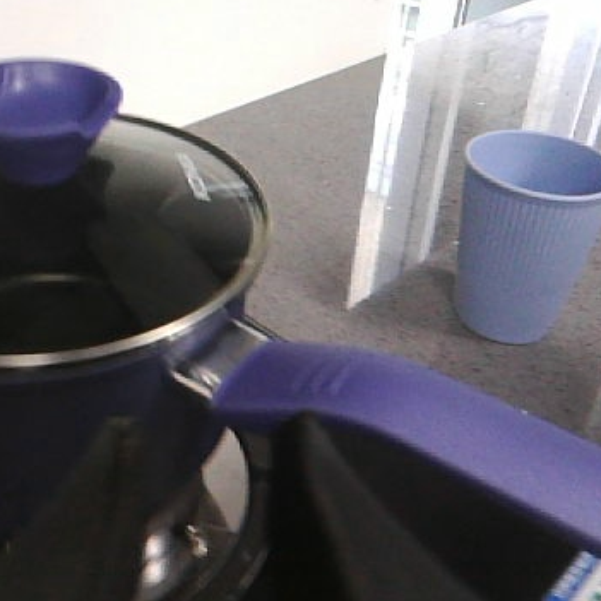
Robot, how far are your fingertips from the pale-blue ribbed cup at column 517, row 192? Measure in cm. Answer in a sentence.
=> The pale-blue ribbed cup at column 517, row 192 sits 36.3 cm from the gripper's fingertips.
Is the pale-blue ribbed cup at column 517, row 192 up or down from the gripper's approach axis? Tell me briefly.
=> You'd move down.
